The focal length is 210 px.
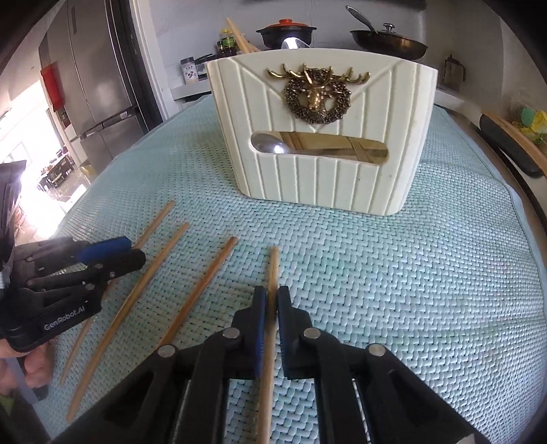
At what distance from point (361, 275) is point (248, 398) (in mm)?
105

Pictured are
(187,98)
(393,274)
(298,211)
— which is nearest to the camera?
(393,274)

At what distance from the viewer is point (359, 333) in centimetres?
10.7

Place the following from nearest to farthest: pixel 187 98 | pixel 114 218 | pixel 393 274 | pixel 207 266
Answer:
pixel 393 274, pixel 207 266, pixel 114 218, pixel 187 98

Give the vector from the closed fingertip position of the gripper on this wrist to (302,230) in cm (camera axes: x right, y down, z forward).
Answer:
(2.4, -4.1, 3.1)

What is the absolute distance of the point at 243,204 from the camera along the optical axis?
19.1cm

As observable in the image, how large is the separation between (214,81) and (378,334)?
19.3cm

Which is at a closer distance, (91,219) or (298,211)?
(298,211)

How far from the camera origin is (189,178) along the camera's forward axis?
23.8cm

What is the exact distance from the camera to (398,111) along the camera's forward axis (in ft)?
0.294

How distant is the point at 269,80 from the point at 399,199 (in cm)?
12.9

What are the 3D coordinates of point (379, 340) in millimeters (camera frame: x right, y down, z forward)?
(65, 62, 102)

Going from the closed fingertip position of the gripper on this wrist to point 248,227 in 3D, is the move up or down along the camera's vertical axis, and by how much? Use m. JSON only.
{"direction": "up", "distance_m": 0.043}

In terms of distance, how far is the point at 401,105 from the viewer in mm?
86

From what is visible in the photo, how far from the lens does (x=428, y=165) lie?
0.656ft

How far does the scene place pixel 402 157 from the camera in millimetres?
112

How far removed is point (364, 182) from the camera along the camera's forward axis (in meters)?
0.139

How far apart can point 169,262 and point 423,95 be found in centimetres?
21.6

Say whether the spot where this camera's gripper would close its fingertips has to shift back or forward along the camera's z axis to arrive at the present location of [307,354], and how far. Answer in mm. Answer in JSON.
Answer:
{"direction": "back", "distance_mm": 58}

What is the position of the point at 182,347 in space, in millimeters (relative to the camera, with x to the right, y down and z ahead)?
(-56, 70, 112)

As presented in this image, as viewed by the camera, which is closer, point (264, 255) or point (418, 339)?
point (418, 339)

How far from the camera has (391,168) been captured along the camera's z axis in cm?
12.1

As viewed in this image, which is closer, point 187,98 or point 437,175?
point 437,175

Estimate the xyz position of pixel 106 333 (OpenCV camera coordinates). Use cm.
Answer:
(-13.4, 7.9, 11.8)

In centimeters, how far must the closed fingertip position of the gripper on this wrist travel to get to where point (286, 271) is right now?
2.0

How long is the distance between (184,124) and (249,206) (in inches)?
13.61

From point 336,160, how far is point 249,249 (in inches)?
3.53
